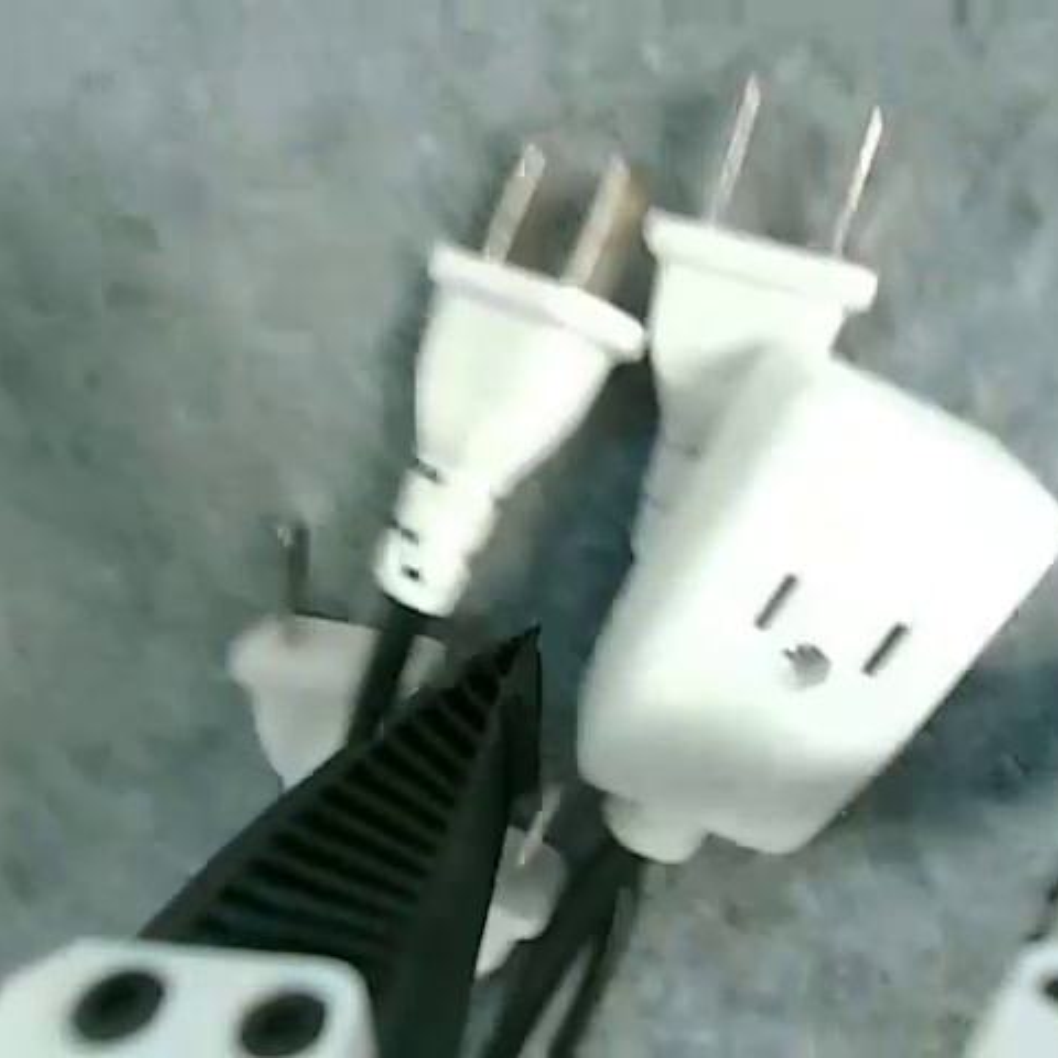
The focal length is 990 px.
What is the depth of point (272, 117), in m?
0.122
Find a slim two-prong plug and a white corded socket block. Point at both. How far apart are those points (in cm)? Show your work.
Slim two-prong plug: at (739, 296), depth ~ 10.5 cm
White corded socket block: at (851, 538), depth ~ 9.6 cm
Difference across the image ~ 2.7 cm
Depth difference = 10.5 - 9.6 = 0.9 cm
Total distance = sqrt(difference across the image**2 + depth difference**2) = sqrt(2.7**2 + 0.9**2) = 2.8 cm
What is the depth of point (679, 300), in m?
0.107
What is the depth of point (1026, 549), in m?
0.093
